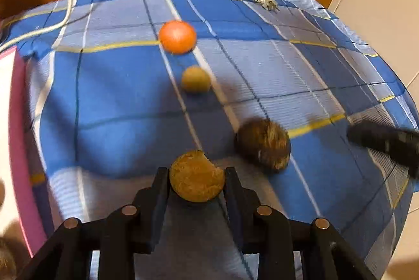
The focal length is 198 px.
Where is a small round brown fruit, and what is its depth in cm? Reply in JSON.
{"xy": [196, 177], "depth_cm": 10.6}
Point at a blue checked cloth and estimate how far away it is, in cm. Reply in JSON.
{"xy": [120, 89], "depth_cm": 17.1}
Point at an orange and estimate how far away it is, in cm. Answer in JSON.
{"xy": [177, 37], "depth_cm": 19.2}
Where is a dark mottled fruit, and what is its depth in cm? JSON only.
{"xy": [264, 144], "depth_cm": 13.6}
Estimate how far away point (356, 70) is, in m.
0.307
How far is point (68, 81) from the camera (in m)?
0.160
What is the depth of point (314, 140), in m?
0.178
